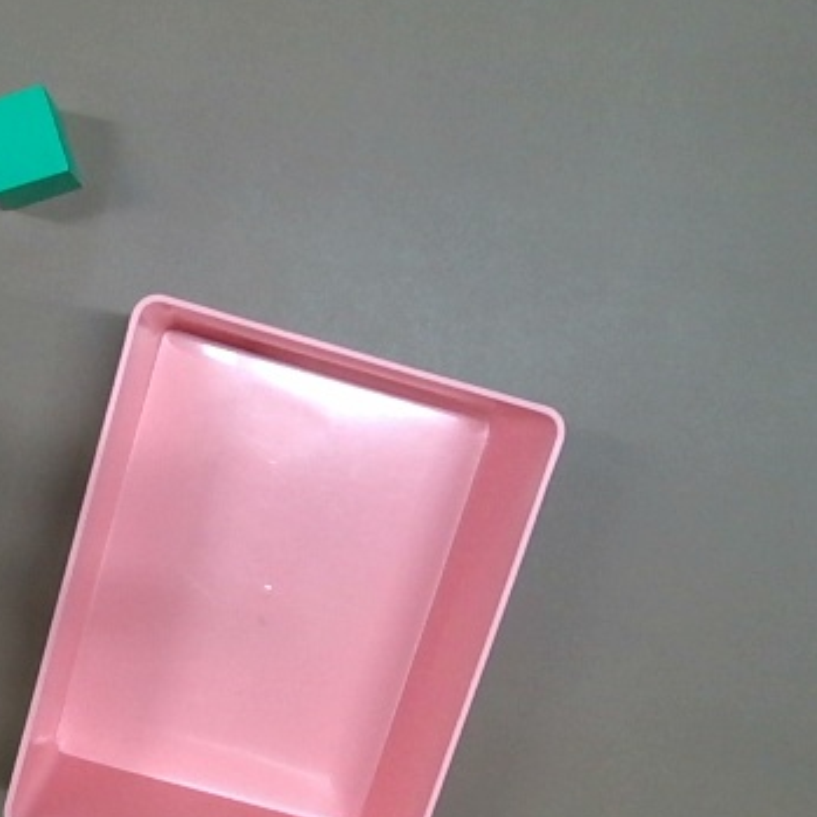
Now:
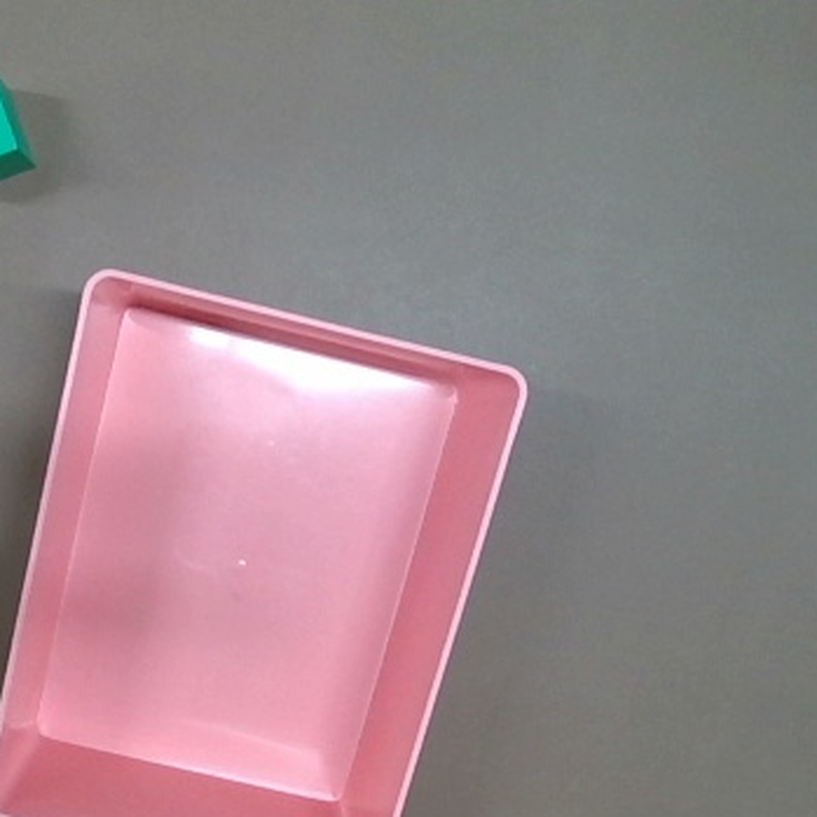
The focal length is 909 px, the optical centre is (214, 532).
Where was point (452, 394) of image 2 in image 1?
[485, 429]
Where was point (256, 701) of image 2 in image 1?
[276, 725]
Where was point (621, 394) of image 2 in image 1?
[650, 435]
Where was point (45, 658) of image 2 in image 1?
[68, 675]
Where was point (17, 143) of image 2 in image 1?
[68, 165]
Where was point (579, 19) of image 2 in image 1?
[624, 67]
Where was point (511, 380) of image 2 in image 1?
[548, 419]
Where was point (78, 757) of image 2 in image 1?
[97, 774]
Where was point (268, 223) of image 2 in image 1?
[310, 253]
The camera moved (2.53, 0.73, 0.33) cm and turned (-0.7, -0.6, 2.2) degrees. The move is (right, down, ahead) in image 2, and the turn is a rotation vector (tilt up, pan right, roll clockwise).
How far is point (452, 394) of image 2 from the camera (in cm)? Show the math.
Match in image 1: (485, 429)
Lens distortion: small
Corrected for the turn = (485, 429) rotated by (0.7, 0.6, -2.2) degrees = (491, 407)
Disparity in x = 491 - 452 = 39 px
Pixels from centre = 491 - 214 = 277 px
Depth = (focal length · move right - pixels from centre · move ahead) / disparity = (909 · 2.53 - 277 · 0.33) / 39 = (2299.77 - 91.41) / 39 = 2208.36 / 39 = 56.6 cm
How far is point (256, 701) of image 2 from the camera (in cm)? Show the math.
Match in image 1: (276, 725)
Lens distortion: small
Corrected for the turn = (276, 725) rotated by (0.7, 0.6, -2.2) degrees = (293, 711)
Disparity in x = 293 - 256 = 37 px
Pixels from centre = 293 - 214 = 79 px
Depth = (focal length · move right - pixels from centre · move ahead) / disparity = (909 · 2.53 - 79 · 0.33) / 37 = (2299.77 - 26.07) / 37 = 2273.7 / 37 = 61.5 cm
